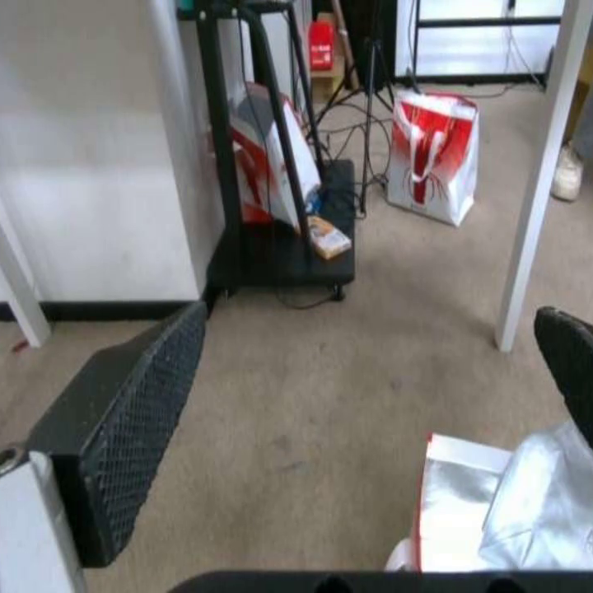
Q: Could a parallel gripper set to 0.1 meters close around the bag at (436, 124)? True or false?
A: false
